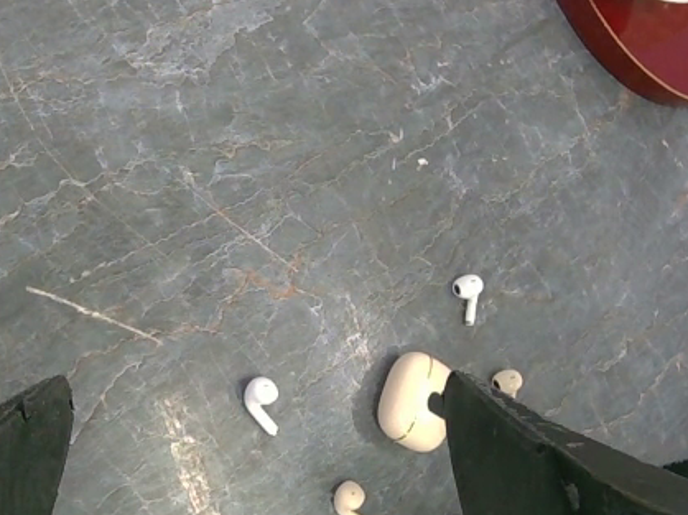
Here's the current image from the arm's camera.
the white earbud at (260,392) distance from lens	334 mm
